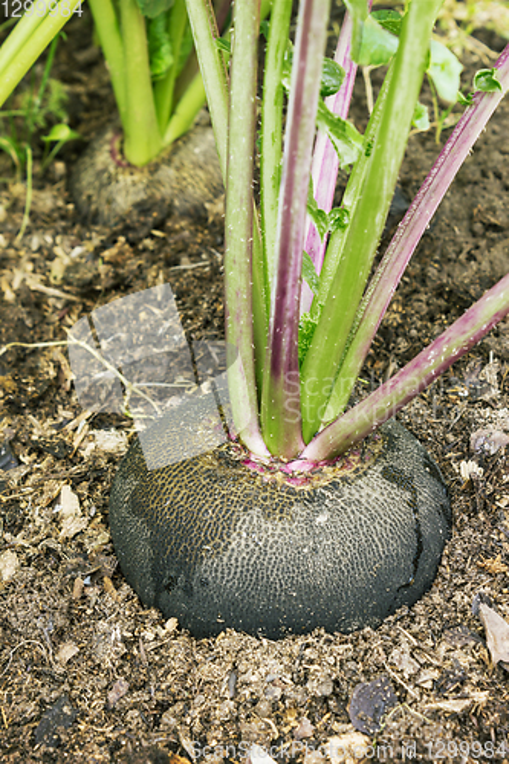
> Given the green leaf at (340, 135) and the purple stem at (329, 156), return the one farther from the camera.
purple stem
> Could you tell me how long the dry leaf fragment at (71, 514) is in the real world (centimeters)?
2
> How far is the dry leaf fragment at (71, 514) from me, looking through this camera (centimeters)?
34
